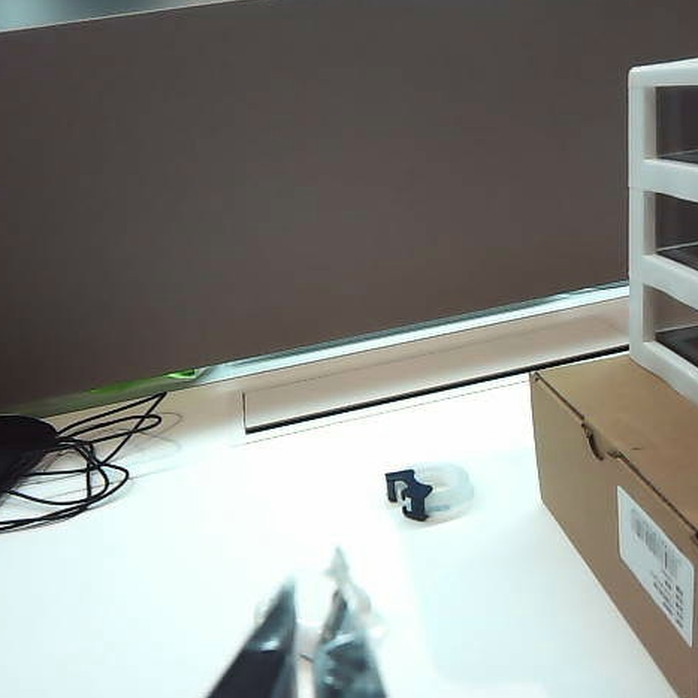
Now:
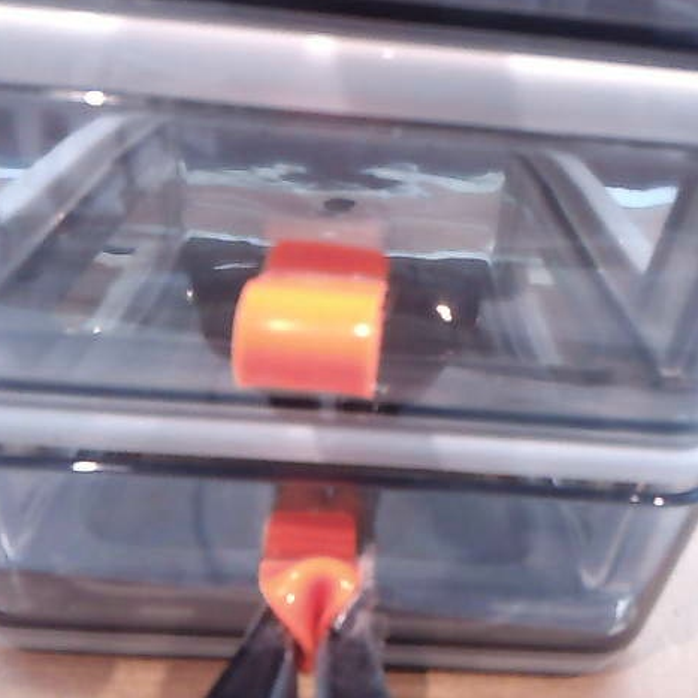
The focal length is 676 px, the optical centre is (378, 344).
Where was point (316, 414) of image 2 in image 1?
out of view
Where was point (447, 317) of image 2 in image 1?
out of view
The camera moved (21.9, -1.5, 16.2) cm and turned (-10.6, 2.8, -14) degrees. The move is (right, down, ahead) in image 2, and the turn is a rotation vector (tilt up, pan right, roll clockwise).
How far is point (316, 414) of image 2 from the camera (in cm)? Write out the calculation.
Match in image 1: out of view, so can't triangulate
Estimated depth ≈ 9.7 cm
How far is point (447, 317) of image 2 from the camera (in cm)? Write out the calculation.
Match in image 1: out of view, so can't triangulate
Estimated depth ≈ 9.3 cm
